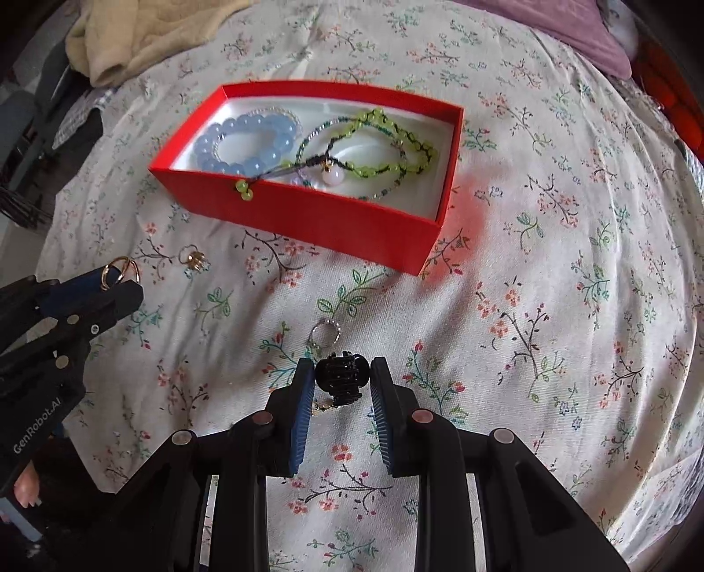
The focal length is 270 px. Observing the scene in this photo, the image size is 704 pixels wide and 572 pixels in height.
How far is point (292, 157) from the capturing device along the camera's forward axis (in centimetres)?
13.7

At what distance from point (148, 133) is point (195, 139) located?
6.88 inches

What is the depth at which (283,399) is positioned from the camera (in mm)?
86

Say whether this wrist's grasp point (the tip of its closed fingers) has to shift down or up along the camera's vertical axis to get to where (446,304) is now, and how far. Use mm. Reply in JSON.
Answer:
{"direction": "up", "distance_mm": 33}

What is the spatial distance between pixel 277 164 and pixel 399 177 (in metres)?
0.069

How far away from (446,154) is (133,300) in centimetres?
19.0

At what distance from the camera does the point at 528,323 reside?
0.138m

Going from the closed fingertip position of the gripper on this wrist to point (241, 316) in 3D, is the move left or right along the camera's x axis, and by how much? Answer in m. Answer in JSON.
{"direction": "left", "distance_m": 0.065}

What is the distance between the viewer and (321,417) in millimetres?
140

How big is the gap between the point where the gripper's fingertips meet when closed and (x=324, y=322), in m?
0.036

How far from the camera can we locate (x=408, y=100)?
0.423 feet

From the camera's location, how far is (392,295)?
0.153 metres

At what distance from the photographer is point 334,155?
141 mm

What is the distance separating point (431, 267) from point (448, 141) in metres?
0.077

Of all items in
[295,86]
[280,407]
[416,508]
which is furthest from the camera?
[295,86]

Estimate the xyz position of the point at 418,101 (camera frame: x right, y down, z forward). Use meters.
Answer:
(0.044, -0.118, 0.127)

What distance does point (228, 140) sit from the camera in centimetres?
15.4

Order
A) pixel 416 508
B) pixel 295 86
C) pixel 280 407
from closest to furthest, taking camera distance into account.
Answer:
pixel 280 407 → pixel 416 508 → pixel 295 86

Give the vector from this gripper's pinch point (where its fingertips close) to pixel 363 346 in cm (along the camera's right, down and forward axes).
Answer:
(0.9, -0.9, 1.9)

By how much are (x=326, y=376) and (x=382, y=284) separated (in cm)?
6.6

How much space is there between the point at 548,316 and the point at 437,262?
0.273 ft

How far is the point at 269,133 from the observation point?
0.472 ft

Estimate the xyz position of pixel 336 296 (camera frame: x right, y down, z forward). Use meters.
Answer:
(-0.005, -0.001, 0.157)

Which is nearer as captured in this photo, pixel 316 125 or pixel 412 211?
pixel 412 211

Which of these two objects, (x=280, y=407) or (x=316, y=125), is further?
(x=316, y=125)

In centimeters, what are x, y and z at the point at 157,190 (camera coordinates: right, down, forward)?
(-16.7, -9.6, 18.6)

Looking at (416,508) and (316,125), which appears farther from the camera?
(316,125)
